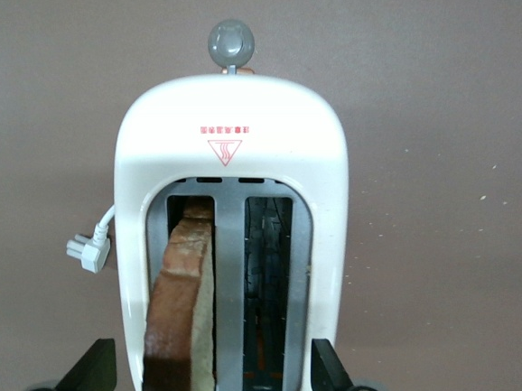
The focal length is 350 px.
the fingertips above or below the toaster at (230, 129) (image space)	below
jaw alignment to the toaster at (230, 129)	8 mm to the right, 103 mm up
